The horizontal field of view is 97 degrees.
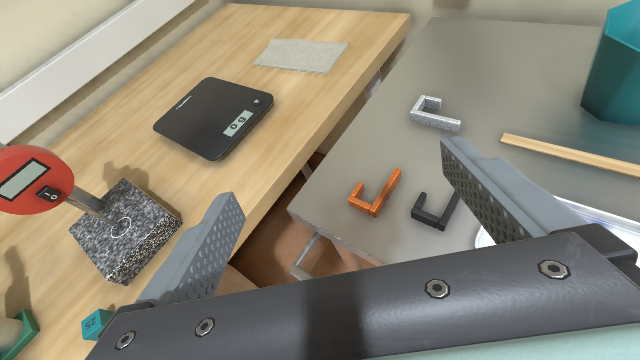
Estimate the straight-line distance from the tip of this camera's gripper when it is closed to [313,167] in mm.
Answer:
1405

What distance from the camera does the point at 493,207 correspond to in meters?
0.10

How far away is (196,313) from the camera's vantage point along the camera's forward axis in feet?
0.22

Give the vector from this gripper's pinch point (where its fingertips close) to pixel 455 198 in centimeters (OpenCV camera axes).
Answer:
(14.5, 2.0, 16.7)

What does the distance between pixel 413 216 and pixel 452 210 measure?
0.04m

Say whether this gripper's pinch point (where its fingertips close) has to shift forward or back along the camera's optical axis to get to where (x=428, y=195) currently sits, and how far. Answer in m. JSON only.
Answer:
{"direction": "forward", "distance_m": 0.198}

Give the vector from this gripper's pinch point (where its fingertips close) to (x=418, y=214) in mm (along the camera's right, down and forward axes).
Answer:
(104, 38, 169)

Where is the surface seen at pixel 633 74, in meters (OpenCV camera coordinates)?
(0.312, -0.105, 0.282)

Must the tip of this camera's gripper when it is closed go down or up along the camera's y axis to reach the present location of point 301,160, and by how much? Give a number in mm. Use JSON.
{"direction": "up", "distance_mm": 33}

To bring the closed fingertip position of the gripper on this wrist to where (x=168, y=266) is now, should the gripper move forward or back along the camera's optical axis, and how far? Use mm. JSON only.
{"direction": "back", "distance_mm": 43}

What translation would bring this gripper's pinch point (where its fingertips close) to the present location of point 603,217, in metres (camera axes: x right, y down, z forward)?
(0.272, 0.036, 0.127)

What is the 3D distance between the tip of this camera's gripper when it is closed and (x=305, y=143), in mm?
314

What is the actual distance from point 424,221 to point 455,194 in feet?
0.15

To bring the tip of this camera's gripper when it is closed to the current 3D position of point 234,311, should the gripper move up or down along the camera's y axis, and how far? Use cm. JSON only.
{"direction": "down", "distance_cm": 2.9}

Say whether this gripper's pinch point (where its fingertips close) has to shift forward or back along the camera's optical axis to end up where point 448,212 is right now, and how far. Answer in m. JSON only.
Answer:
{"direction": "forward", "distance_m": 0.160}

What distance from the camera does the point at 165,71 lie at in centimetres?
73.9

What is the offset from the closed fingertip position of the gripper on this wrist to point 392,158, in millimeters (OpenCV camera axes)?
(93, -31, 243)

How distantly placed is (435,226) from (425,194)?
38mm

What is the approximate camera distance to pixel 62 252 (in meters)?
0.47

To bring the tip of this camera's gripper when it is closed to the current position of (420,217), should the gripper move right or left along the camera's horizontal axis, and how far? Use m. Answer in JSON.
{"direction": "right", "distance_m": 0.107}
